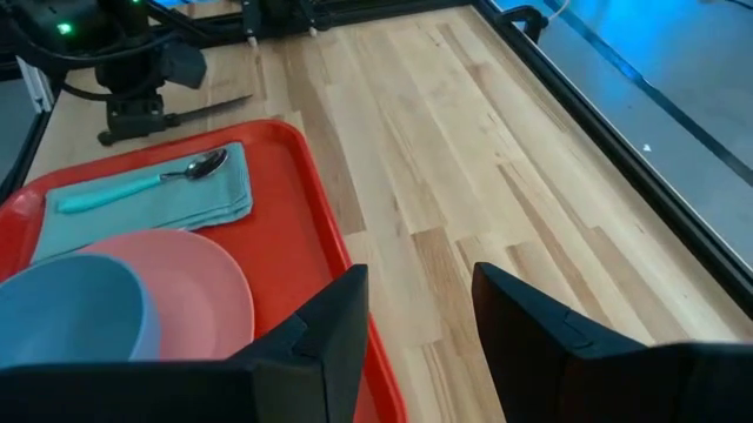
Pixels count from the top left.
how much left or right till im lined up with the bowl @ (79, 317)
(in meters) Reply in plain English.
The arm's lateral step to align the jaws with the bowl @ (79, 317) is 0.285 m to the left.

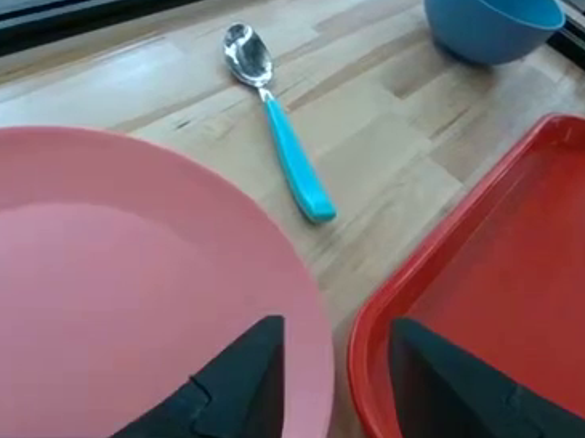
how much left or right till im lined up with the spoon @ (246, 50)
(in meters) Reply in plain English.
The arm's lateral step to align the jaws with the spoon @ (246, 50) is 0.052 m to the left.

